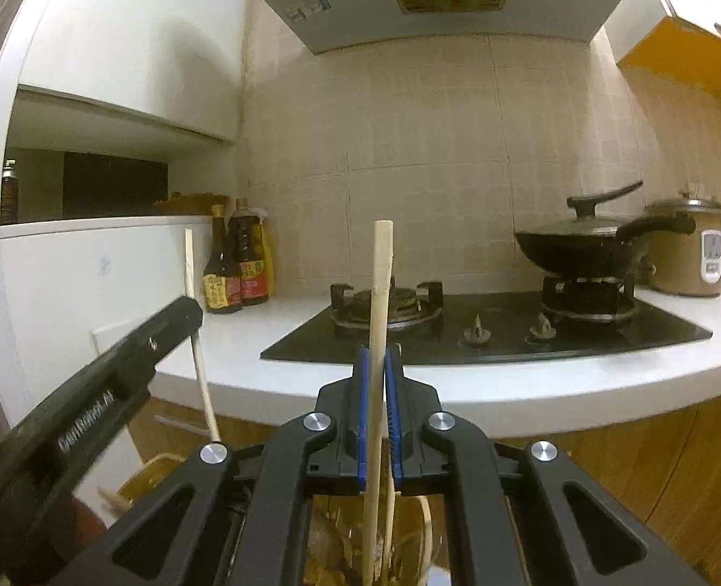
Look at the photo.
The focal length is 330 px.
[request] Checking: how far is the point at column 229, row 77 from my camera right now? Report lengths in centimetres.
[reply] Around 83.9 cm
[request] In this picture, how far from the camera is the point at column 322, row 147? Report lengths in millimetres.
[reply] Around 889 mm
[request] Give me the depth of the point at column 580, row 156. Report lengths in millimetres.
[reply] Around 711 mm
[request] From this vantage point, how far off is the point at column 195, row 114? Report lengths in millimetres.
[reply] Around 729 mm
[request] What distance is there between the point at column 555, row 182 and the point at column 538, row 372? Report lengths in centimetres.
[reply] Around 64.8 cm
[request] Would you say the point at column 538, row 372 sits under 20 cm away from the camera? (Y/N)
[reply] N
